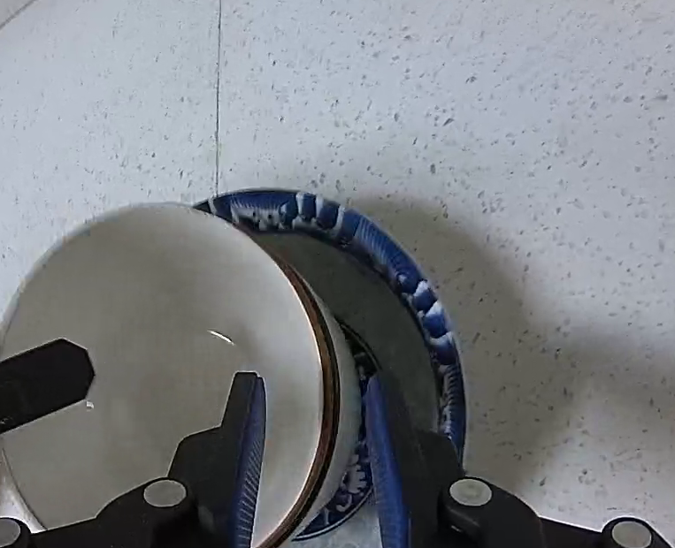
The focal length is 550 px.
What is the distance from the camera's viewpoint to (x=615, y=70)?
0.669 feet

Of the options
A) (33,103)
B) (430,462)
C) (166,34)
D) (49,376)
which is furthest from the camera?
(33,103)

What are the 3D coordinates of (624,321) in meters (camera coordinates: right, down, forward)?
(0.106, 0.018, 0.180)

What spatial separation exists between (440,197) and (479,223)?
0.021 metres

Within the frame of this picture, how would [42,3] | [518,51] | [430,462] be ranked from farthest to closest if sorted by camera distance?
[42,3] → [518,51] → [430,462]

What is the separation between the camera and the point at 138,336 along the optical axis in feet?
0.648

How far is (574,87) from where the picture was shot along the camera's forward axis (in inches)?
8.26

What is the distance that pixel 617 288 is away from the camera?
184 mm

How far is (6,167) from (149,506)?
1.401ft

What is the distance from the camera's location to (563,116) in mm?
210

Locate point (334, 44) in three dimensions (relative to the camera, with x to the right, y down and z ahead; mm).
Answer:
(0, -122, 272)

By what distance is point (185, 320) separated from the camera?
0.191 m

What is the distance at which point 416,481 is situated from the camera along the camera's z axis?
86 mm

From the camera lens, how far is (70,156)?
350 mm

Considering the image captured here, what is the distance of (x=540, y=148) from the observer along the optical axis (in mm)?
210

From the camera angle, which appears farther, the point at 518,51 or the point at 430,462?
the point at 518,51

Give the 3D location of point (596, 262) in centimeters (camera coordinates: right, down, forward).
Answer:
(9.8, -0.4, 18.9)

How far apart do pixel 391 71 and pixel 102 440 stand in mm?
212

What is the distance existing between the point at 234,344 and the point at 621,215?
15.2 cm

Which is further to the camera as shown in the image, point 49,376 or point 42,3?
point 42,3

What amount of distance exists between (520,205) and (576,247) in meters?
0.029

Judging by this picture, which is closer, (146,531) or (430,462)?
(146,531)

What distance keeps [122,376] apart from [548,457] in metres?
0.163
